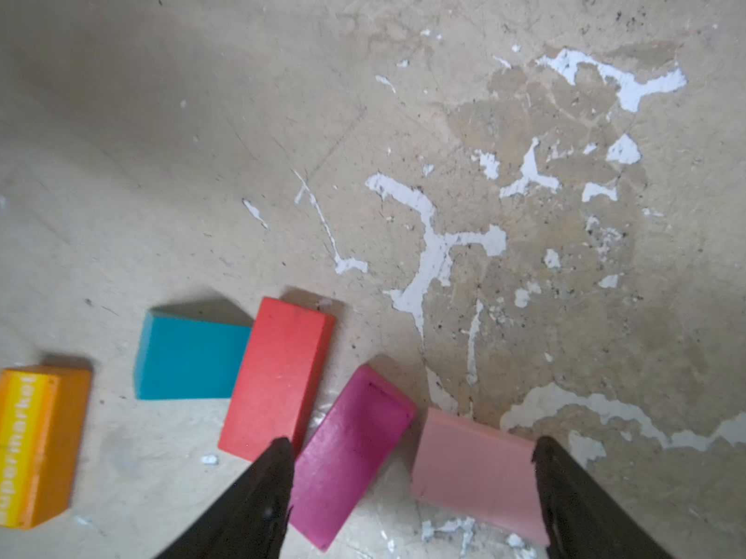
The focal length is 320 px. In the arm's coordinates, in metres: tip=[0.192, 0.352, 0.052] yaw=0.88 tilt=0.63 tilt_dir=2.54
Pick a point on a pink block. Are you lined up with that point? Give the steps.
Pink block: pixel (352, 443)
Going straight down, the gripper lands at: (414, 428)
Gap right in the image ≈ -0.024 m
Gap up in the image ≈ -0.006 m
Image right, in the arm's axes = (cos(yaw), sin(yaw)) = (cos(0.88), sin(0.88)) = (0.637, 0.771)
Image up, in the arm's axes = (-sin(yaw), cos(yaw)) = (-0.771, 0.637)
Move = gap right × image right + gap up × image up = -0.024 × (0.637, 0.771) + (-0.006) × (-0.771, 0.637) = (-0.011, -0.022) m
Target = tip + move = (0.192, 0.352) + (-0.011, -0.022) = (0.181, 0.330) m
Distance to move = √((-0.011)² + (-0.022)²) = 0.025 m
Lined up (within 0.02 m)? 0.025 ≥ 0.02, so no
